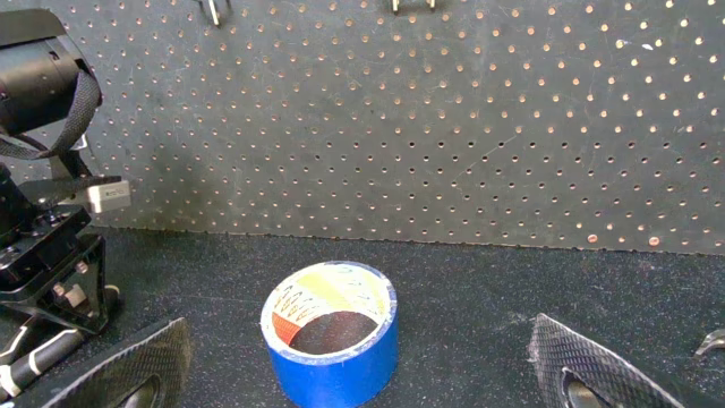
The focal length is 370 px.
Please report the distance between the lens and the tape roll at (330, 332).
0.290 m

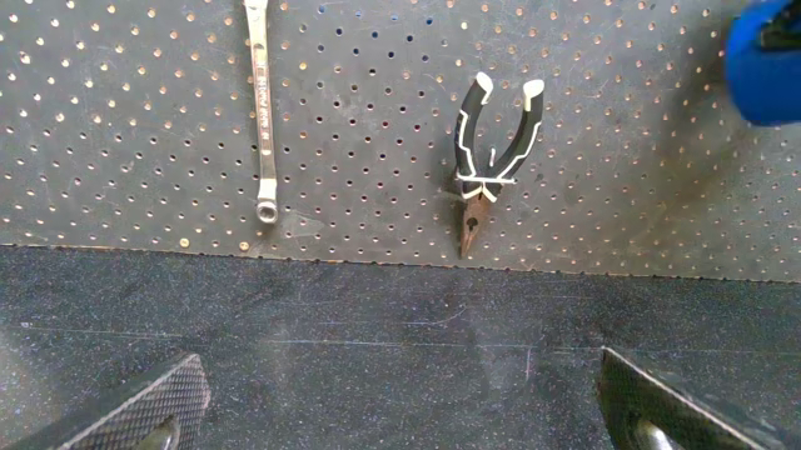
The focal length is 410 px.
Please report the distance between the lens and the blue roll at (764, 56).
0.269 m

